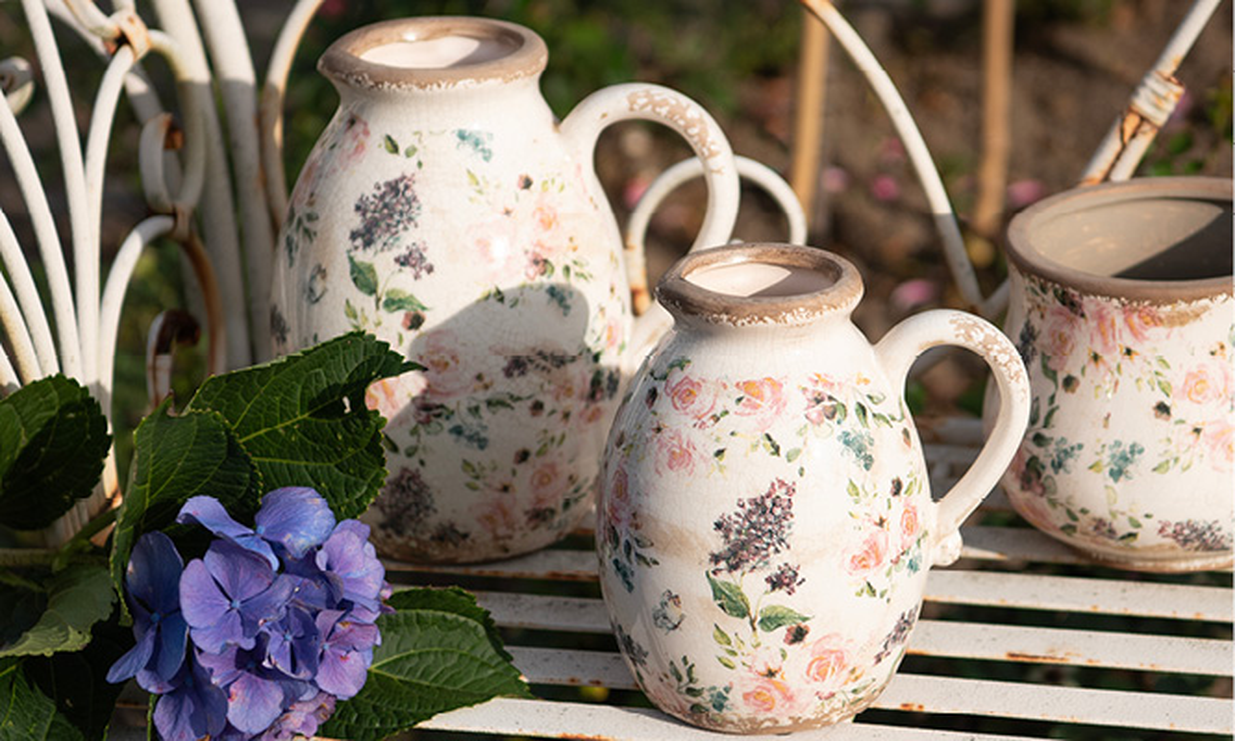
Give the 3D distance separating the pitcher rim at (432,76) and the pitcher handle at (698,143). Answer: 4.5 in
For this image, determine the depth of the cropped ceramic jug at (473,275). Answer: 34.7 in
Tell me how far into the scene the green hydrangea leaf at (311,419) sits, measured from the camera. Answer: 33.4 in
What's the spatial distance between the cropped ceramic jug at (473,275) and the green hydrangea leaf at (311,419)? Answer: 3.4 in
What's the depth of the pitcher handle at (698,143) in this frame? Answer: 36.1 in
